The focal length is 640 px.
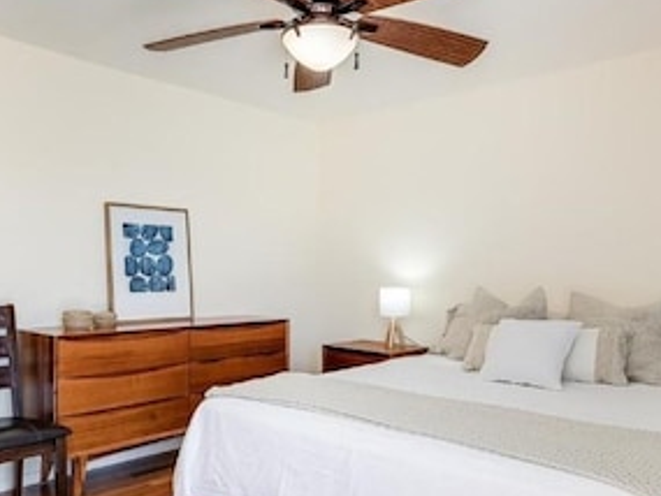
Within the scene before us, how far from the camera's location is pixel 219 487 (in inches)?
101

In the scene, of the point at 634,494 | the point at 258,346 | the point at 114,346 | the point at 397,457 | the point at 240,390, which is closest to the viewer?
the point at 634,494

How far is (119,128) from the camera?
154 inches

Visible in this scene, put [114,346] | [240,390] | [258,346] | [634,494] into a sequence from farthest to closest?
[258,346] > [114,346] > [240,390] > [634,494]

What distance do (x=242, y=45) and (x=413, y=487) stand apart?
2.46m

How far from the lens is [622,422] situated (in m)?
2.28

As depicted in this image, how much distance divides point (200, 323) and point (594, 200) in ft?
7.94

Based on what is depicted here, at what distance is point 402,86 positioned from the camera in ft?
13.9

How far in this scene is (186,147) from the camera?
4.29 meters

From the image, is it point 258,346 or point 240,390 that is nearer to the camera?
point 240,390

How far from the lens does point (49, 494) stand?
3258 mm

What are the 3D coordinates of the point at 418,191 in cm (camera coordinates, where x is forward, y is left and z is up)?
(456, -61, 39)

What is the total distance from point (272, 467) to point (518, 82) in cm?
286

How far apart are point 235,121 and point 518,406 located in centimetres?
294

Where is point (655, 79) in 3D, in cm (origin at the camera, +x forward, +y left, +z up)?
(354, -174, 90)

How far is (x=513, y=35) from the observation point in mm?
3325

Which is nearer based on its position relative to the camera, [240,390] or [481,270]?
[240,390]

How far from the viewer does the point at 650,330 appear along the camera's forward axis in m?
3.23

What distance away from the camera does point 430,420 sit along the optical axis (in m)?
2.21

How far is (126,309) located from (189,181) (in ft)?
3.16

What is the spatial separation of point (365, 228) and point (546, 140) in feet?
4.86

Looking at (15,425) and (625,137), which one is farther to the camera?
(625,137)

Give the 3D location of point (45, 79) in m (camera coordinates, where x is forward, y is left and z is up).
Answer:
(3.57, 1.58, 0.92)
